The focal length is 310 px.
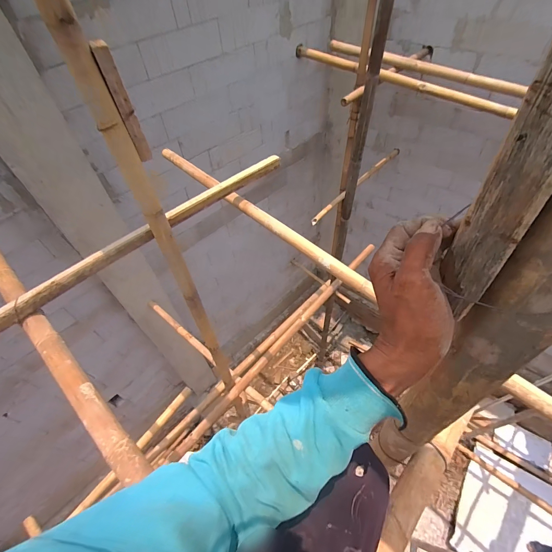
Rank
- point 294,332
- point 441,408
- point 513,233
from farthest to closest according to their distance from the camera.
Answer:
point 294,332, point 441,408, point 513,233

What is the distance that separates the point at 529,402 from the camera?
0.804 metres

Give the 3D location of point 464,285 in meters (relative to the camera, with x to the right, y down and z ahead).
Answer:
(0.163, 0.008, 0.267)

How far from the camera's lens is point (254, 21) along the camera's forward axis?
2084 mm

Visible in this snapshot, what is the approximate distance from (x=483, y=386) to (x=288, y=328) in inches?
81.57

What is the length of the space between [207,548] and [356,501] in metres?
0.217

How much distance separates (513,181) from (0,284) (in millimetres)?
1341

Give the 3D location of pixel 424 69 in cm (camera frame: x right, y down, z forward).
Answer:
(109.4, -151.9, 225.9)

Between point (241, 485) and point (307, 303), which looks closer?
point (241, 485)

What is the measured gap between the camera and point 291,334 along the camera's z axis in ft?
7.798

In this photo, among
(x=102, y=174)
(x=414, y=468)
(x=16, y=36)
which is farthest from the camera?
(x=102, y=174)

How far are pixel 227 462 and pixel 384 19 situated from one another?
5.096ft

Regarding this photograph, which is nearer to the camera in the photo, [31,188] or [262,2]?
[31,188]

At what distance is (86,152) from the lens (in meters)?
1.806

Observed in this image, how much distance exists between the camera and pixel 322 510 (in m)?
0.375

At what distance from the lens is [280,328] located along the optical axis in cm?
247.7

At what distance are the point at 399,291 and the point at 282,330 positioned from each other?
7.328ft

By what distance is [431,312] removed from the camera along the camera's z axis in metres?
0.233

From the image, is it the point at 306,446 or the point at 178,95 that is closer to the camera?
the point at 306,446

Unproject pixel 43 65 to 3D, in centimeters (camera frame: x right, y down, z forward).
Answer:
(-110.5, -100.1, 146.2)

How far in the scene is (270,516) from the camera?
11.13 inches

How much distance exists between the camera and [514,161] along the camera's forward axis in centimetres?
19.7

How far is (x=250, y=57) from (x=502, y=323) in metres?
2.559
